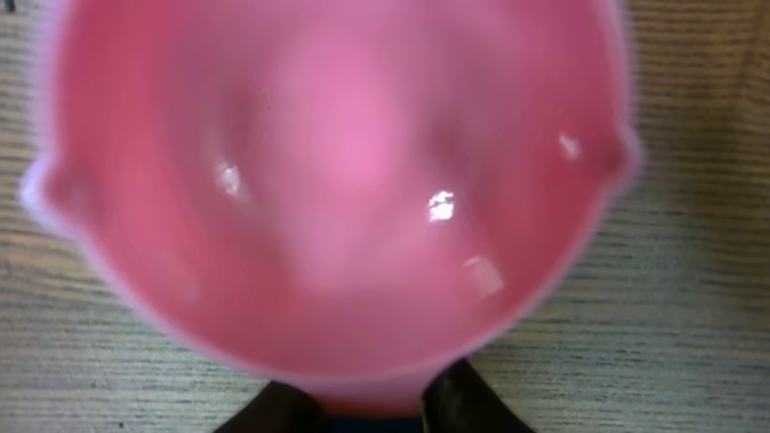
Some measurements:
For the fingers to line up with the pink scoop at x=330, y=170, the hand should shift 0.4 in left.
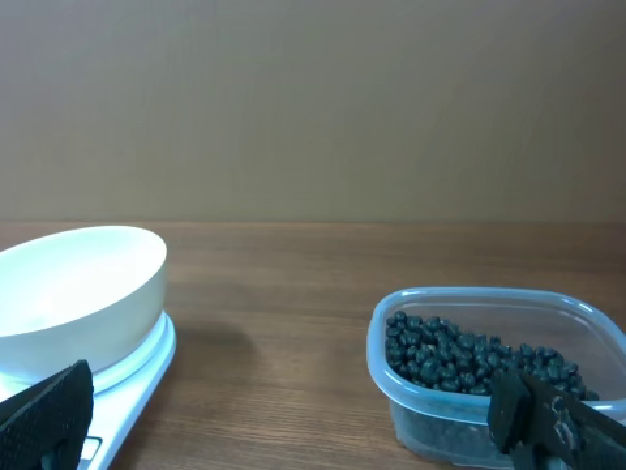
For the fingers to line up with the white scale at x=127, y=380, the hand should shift 5.3 in left.
